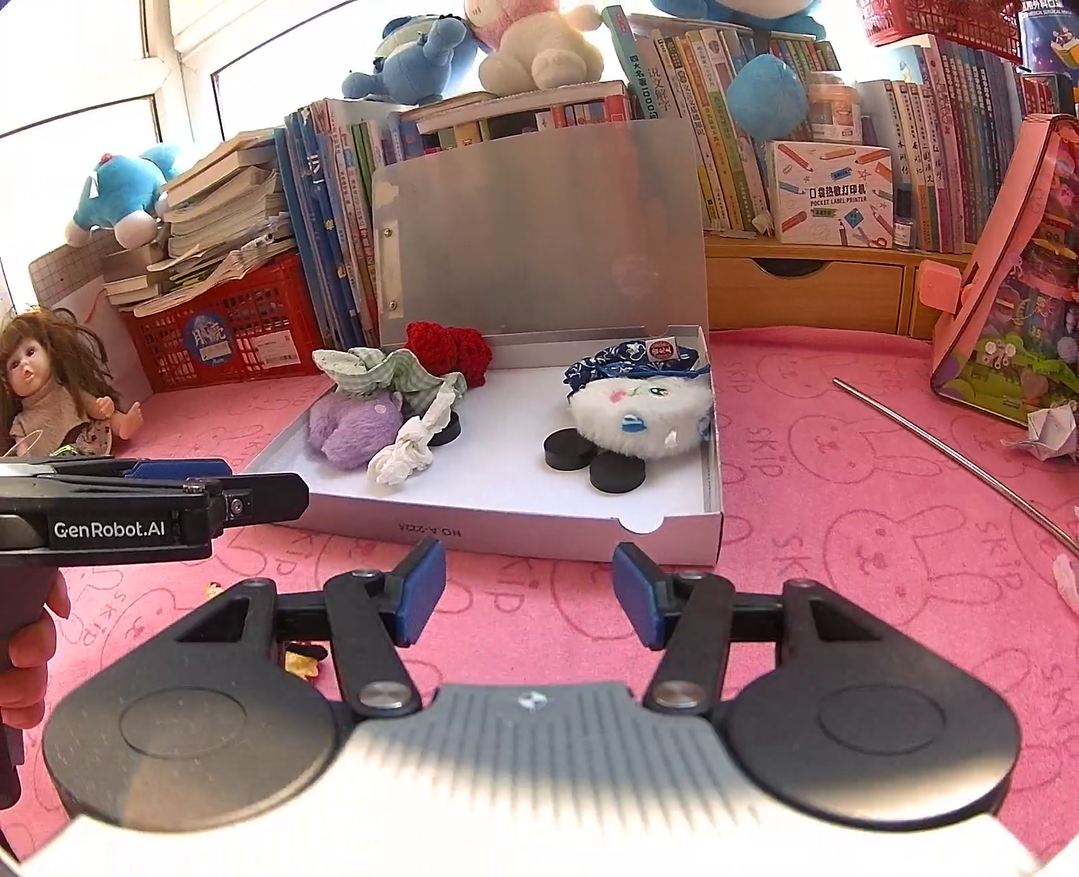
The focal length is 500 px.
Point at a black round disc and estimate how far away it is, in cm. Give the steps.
Location: (612, 473)
Endpoints: (589, 467), (643, 481)
Size in the image = sqrt((643 - 589)**2 + (481 - 467)**2) = 56 px
Physical size ~ 3.3 cm
Distance from the camera = focal length * physical size / size in the image = 500 * 3.3 / 56 = 29.5 cm
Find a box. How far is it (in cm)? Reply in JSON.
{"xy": [829, 190], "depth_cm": 35.4}
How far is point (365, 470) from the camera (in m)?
0.344
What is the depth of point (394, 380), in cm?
37.6
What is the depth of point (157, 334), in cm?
57.9
